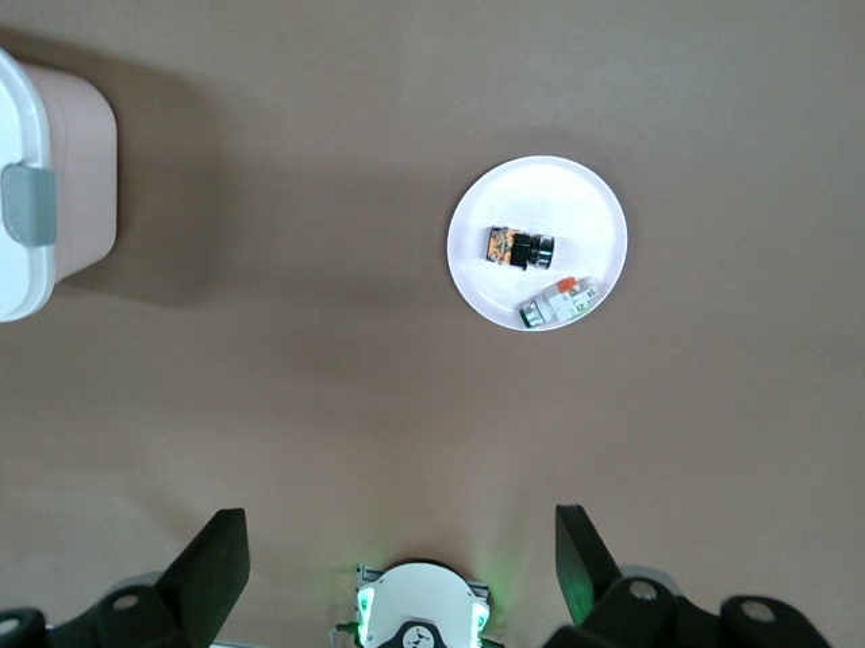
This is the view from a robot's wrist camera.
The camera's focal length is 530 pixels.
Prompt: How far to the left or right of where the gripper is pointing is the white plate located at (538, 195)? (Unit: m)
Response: That's 0.12 meters right.

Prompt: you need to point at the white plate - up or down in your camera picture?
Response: It's up.

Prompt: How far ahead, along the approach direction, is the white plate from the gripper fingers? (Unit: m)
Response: Looks like 0.39 meters.

